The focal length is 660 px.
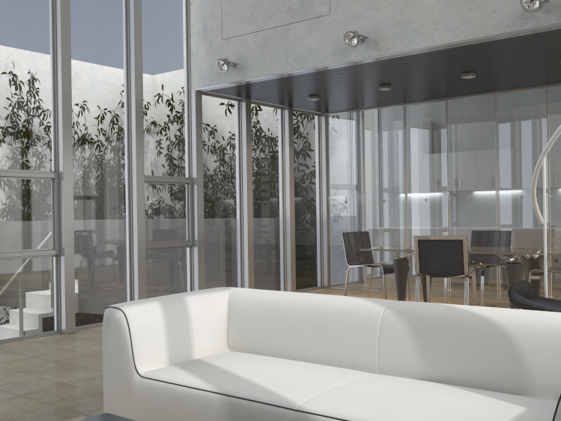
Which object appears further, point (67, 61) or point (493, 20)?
point (67, 61)

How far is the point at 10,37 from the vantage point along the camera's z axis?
21.0ft

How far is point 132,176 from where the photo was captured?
293 inches

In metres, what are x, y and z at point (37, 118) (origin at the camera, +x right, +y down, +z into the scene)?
(-2.39, -0.90, 6.60)

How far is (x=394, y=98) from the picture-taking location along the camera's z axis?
8932mm

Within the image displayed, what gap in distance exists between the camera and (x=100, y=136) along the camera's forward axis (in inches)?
282

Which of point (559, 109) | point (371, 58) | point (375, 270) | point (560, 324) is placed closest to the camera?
point (560, 324)

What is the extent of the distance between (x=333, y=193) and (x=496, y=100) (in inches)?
111

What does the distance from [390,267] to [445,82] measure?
2.30 metres

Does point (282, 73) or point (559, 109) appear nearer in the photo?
point (282, 73)

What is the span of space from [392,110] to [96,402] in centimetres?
656

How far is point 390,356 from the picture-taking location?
10.6 ft

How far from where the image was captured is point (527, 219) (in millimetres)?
8301

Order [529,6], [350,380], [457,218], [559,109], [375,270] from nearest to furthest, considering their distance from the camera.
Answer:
[350,380]
[529,6]
[559,109]
[457,218]
[375,270]

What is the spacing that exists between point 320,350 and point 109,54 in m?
4.95

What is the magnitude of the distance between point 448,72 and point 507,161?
184 centimetres

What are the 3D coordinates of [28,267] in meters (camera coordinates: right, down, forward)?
(-2.44, 0.55, 6.49)

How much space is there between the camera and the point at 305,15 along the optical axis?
7.05 meters

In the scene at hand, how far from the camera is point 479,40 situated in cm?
588

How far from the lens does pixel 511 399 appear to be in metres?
2.73

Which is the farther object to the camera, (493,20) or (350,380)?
(493,20)

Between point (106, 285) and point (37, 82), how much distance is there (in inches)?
87.0

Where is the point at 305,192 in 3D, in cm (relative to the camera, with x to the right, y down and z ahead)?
(37, -28, 1001)
